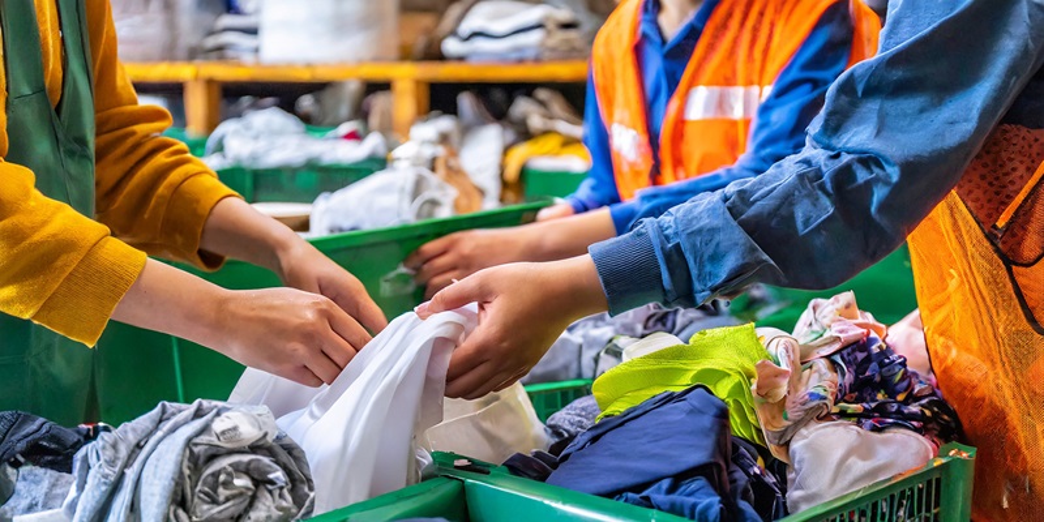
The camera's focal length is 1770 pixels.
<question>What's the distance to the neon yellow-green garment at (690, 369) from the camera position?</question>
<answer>Approximately 1596mm.</answer>
